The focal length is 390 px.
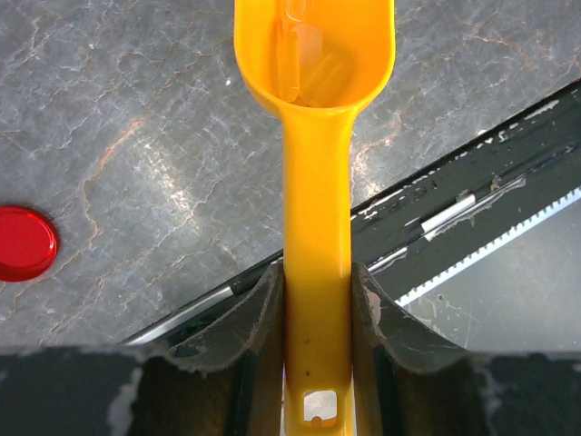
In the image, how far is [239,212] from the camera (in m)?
0.378

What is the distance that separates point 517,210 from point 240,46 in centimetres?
41.0

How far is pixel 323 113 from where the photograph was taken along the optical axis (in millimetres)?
130

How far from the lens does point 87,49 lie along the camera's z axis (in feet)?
1.054

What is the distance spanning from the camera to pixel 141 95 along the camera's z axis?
13.25 inches

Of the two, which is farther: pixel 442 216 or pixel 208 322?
pixel 442 216

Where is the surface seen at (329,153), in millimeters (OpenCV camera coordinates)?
(13, -21, 130)

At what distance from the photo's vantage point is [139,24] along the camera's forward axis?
0.323 metres

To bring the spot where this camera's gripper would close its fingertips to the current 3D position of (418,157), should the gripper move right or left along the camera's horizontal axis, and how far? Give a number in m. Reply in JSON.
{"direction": "right", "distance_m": 0.123}

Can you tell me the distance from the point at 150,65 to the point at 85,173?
10.5cm

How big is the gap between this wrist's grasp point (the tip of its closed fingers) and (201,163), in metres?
0.239

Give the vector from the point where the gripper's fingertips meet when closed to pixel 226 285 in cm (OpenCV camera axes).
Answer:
(-7.3, 4.8, 24.6)

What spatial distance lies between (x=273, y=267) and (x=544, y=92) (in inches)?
16.57

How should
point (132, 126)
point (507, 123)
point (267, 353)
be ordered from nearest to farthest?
point (267, 353)
point (132, 126)
point (507, 123)

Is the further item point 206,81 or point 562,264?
point 562,264

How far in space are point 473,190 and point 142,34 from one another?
35.5 centimetres

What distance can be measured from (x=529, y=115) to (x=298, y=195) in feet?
1.304

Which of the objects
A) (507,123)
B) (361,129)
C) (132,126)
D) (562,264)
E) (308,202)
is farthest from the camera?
(562,264)

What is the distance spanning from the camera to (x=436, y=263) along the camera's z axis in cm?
43.2

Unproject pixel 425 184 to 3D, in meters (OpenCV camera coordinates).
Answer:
(0.144, -0.035, 0.406)

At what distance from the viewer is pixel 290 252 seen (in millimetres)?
128

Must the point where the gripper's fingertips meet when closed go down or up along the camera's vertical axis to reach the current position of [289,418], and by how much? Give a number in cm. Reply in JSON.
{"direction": "down", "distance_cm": 4.5}

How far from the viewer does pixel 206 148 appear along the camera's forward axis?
1.172 feet

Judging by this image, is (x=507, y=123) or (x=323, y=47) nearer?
(x=323, y=47)

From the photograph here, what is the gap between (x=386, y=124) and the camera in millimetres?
382

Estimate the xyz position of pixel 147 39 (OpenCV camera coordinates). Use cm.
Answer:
(-11.5, -14.4, 32.6)

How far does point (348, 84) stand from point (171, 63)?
23.7 centimetres
